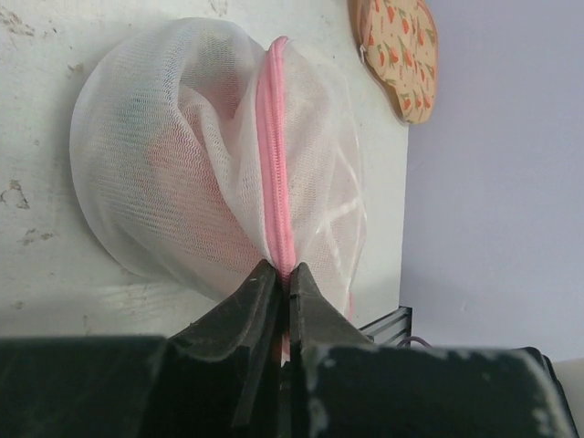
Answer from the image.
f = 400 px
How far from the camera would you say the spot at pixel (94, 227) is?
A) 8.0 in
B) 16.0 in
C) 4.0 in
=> A
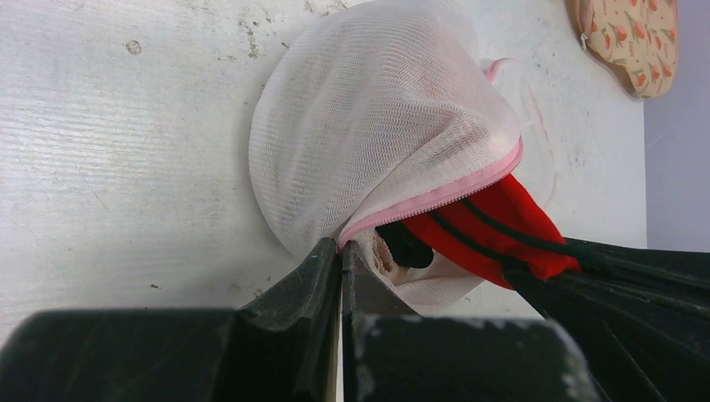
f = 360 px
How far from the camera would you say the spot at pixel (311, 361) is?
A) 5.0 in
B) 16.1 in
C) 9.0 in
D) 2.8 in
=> D
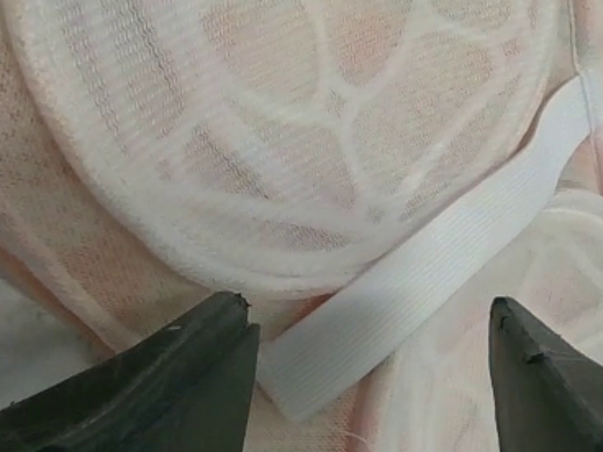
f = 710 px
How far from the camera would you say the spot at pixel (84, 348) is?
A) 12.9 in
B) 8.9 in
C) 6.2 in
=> C
